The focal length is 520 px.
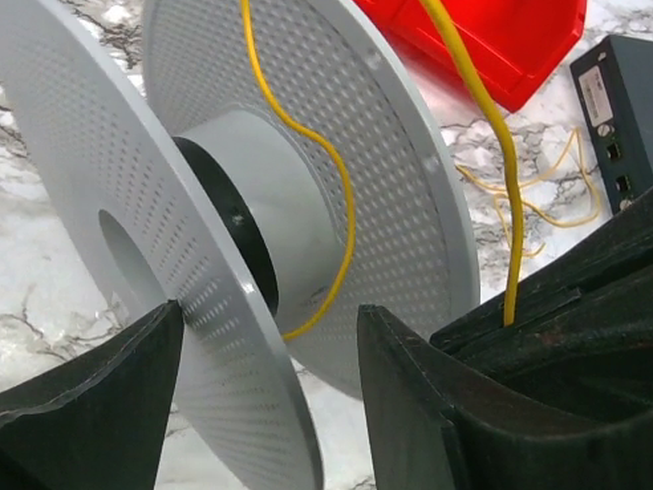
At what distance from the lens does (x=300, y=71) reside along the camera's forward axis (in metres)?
0.158

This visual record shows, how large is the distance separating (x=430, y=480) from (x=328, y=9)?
0.379 ft

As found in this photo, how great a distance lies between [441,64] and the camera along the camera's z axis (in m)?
0.417

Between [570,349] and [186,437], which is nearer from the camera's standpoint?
[570,349]

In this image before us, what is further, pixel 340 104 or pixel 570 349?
pixel 340 104

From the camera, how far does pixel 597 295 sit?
9.2cm

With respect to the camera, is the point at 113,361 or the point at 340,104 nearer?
the point at 113,361

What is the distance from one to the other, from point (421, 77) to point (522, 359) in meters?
0.352

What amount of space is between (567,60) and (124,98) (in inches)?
19.56

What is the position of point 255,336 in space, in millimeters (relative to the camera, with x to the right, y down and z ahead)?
(-16, 20, 115)

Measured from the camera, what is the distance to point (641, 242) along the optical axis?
8.9 cm

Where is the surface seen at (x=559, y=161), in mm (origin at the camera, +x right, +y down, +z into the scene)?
(195, -70, 449)

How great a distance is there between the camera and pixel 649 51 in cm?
47.6

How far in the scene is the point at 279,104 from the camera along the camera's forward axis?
170mm

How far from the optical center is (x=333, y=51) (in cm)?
14.5

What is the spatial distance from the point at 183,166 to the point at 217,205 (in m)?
0.062

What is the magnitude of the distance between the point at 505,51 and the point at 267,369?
0.414 meters

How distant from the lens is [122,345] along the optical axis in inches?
4.08

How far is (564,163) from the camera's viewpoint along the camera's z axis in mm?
457

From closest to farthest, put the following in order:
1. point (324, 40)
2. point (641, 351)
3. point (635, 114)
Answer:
point (641, 351), point (324, 40), point (635, 114)

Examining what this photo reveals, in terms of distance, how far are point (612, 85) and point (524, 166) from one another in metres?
0.111

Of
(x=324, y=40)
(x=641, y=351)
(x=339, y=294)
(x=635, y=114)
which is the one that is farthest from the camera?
(x=635, y=114)

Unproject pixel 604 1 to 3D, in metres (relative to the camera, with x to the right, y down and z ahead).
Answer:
(0.286, -0.250, 0.553)
